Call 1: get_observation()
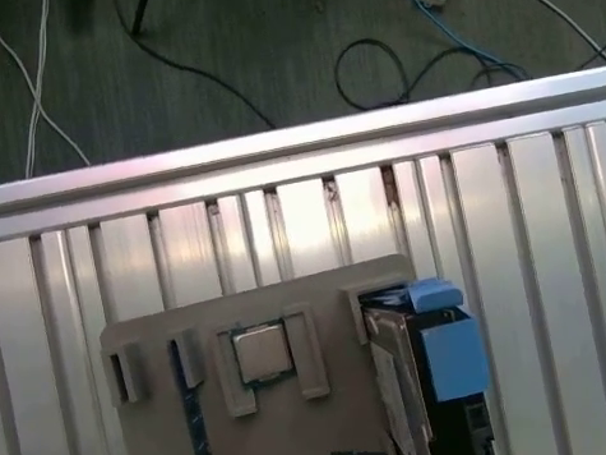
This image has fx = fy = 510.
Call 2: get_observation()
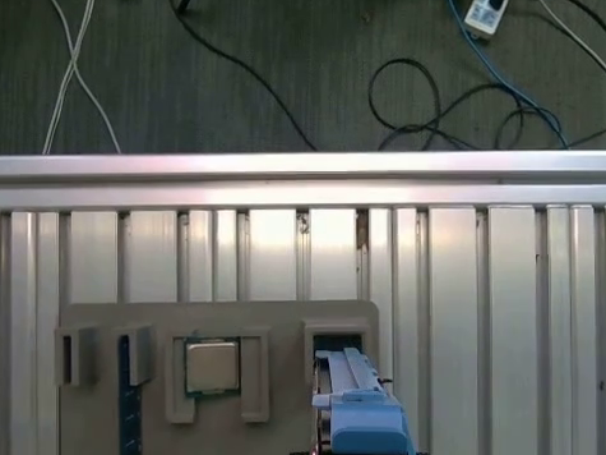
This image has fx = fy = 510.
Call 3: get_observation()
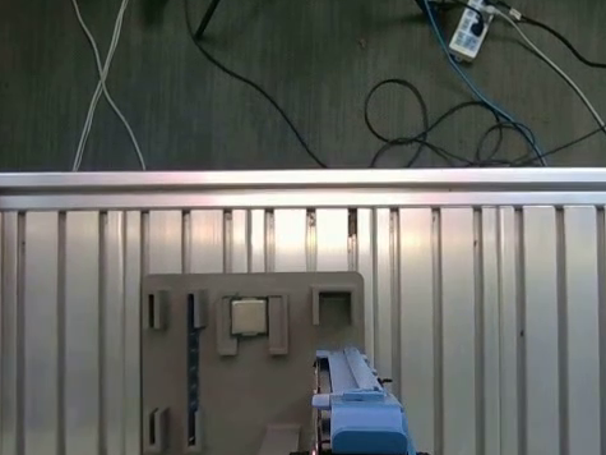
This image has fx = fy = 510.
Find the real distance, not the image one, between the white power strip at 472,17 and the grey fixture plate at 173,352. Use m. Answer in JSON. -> {"result_m": 1.252}
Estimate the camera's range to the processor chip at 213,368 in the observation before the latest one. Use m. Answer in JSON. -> {"result_m": 0.319}
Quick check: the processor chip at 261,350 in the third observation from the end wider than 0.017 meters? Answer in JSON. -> {"result": true}
